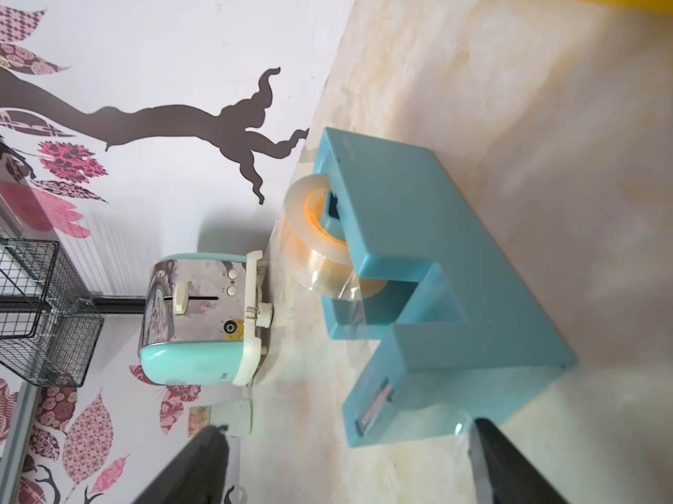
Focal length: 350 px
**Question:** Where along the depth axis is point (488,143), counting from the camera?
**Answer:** 14.1 cm.

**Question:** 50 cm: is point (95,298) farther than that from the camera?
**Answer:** yes

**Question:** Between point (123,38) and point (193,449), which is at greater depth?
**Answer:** The farther one is point (123,38).

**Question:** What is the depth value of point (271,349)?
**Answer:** Roughly 57.0 cm from the viewpoint.

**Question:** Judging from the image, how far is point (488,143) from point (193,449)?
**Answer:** Approximately 14.1 cm.

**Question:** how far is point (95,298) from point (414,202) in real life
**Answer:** Around 100.2 cm, point to point.

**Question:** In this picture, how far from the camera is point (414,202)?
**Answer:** It's 13.5 cm away.

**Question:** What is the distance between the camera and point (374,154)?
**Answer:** Maybe 15.2 cm.

